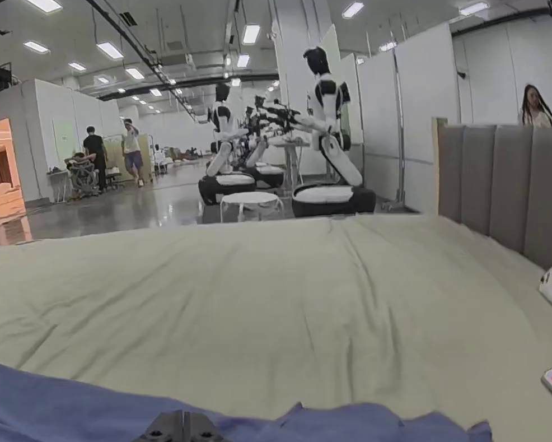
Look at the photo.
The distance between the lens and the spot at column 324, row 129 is 252 cm.
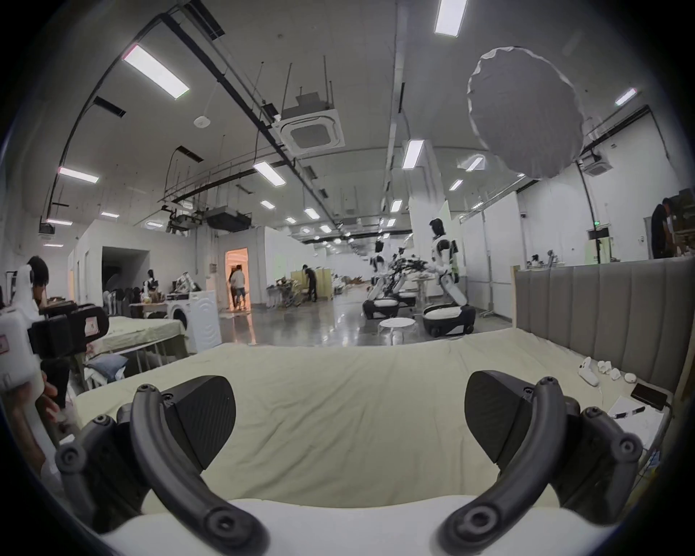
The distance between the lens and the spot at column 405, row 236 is 843 cm.
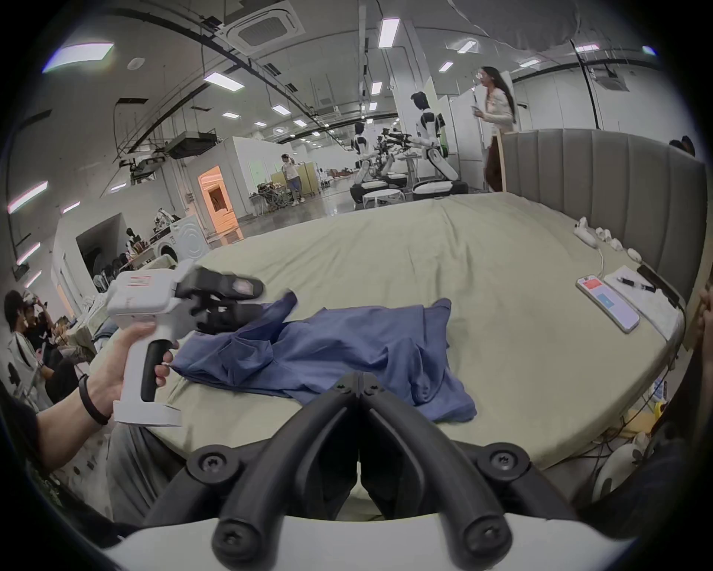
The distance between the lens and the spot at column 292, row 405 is 21 cm.
